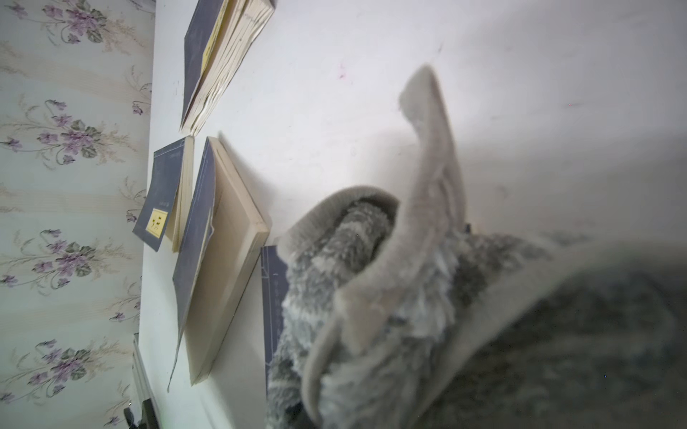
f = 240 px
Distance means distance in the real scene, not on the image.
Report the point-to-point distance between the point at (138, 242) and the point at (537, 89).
28.4 inches
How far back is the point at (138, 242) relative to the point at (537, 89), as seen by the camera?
19.3 inches
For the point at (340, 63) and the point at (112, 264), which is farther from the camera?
the point at (112, 264)
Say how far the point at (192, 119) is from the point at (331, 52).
8.3 inches
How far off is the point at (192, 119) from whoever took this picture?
10.0 inches
